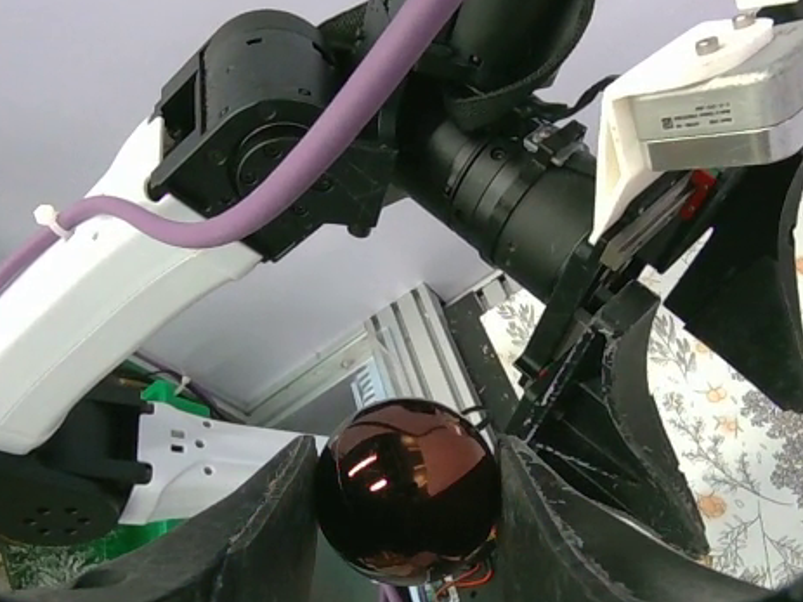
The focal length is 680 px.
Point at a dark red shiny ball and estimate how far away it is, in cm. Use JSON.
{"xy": [406, 476], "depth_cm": 11.9}
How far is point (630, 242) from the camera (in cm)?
21.4
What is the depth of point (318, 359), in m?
0.84
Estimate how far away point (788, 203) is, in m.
0.25
